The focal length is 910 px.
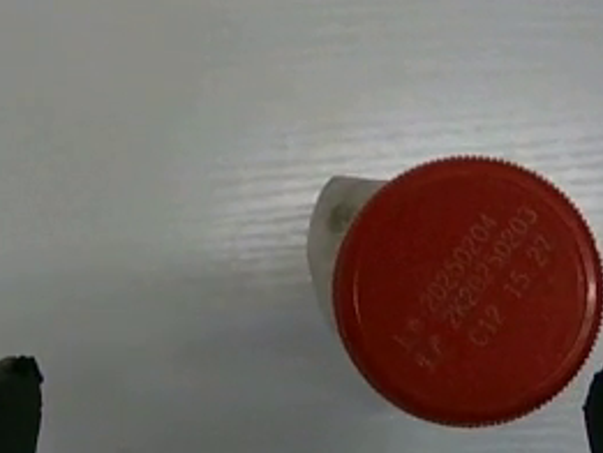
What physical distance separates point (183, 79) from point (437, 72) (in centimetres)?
7.7

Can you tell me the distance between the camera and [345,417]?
0.889 ft

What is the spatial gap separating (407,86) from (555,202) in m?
0.146

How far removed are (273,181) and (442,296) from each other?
14.8 cm

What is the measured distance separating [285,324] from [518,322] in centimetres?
14.7

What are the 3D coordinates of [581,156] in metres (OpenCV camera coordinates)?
(0.084, -0.021, 0.270)

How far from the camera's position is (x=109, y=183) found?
278mm

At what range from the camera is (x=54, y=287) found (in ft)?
0.910

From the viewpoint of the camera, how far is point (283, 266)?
0.274 metres

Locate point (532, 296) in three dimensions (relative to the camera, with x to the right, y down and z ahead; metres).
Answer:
(0.034, 0.010, 0.132)

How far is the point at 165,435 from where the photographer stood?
0.898 ft

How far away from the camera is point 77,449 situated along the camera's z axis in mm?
275

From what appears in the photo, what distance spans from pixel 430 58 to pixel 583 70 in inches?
1.81

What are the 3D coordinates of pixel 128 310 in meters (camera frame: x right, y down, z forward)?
(-0.052, 0.026, 0.276)

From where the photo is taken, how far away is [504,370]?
0.430 feet

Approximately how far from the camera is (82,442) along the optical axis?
0.275 metres

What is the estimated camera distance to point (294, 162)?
275mm

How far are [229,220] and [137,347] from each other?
0.047 meters
